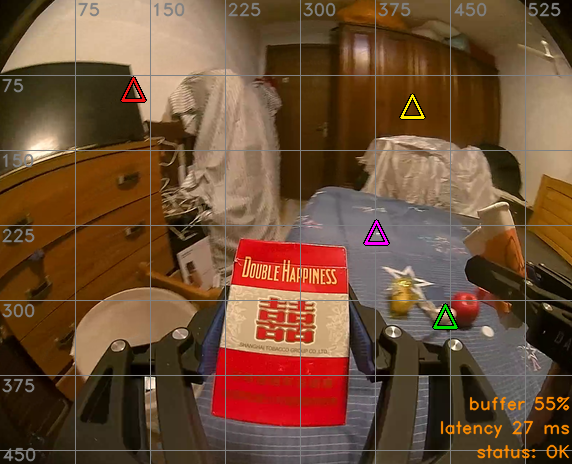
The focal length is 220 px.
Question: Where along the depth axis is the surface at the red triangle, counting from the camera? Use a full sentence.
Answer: The surface at the red triangle appears at a camera distance of 0.76 meters.

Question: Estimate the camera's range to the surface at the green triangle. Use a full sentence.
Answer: From the lens, the surface at the green triangle is about 0.33 meters away.

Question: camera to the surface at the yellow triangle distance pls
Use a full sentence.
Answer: The surface at the yellow triangle sits 1.65 meters from the camera.

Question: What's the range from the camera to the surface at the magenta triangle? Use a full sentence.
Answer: In camera coordinates, the surface at the magenta triangle has a depth of 0.77 meters.

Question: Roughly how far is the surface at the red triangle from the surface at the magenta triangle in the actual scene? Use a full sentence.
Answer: A straight line from the surface at the red triangle to the surface at the magenta triangle would be 1.33 meters long.

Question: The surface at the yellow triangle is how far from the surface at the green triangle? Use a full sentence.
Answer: A straight line from the surface at the green triangle to the surface at the yellow triangle would be 2.11 meters long.

